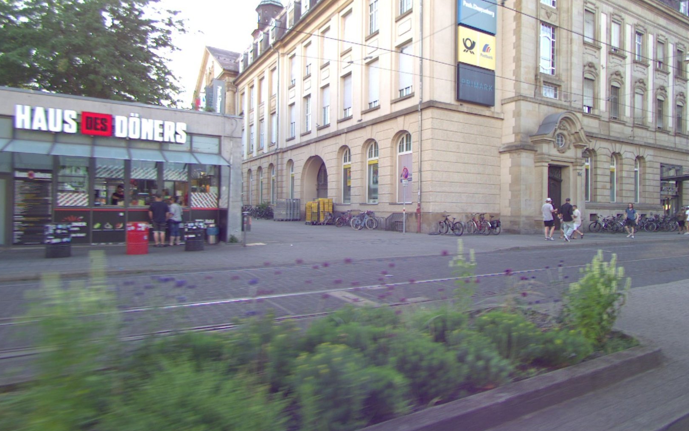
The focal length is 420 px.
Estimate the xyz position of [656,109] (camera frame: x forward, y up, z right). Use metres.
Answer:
(34.22, 8.42, 25.81)

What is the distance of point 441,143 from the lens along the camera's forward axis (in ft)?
74.9

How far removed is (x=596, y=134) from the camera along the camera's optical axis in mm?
28998

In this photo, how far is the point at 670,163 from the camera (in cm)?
3509

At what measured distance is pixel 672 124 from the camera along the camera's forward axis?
116ft

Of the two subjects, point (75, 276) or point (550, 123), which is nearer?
point (75, 276)

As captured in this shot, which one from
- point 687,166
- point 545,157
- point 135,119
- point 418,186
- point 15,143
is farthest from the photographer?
point 687,166

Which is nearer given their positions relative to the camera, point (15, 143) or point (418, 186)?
point (15, 143)

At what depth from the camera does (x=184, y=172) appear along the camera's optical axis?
15.2m

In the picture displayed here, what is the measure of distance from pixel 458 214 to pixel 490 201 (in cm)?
274

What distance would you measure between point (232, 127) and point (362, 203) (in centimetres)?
1345

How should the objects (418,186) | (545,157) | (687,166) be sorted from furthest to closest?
(687,166) → (545,157) → (418,186)

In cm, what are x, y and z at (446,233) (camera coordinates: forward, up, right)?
(1913, -78, 468)

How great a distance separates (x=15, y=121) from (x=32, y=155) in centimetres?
103

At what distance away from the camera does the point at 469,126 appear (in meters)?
24.0

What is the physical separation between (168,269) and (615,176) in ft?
108

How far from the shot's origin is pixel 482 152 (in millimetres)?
24471

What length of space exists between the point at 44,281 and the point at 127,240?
15.4 ft

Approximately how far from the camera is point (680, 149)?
35.7m

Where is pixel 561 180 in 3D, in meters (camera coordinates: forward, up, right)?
(26.28, 2.14, 13.72)

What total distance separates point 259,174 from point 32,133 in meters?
34.2

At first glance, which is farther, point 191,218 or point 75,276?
point 191,218

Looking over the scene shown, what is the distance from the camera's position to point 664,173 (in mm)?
34300
